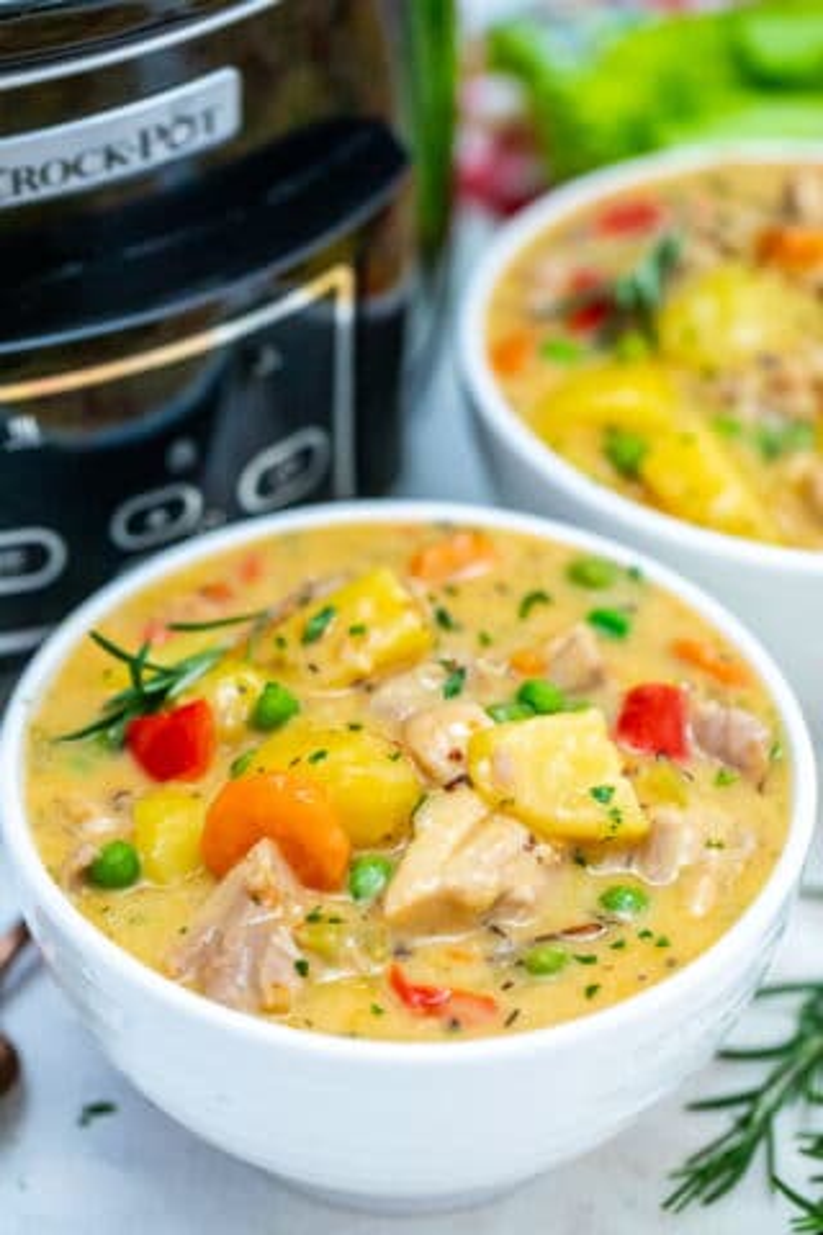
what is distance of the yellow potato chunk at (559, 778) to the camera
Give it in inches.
23.5in.
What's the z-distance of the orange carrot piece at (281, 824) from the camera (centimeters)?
58.5cm.
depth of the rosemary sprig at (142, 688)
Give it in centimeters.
62.3cm.
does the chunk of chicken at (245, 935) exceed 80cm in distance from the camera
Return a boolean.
False
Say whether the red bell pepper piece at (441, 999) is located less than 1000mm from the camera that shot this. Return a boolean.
True
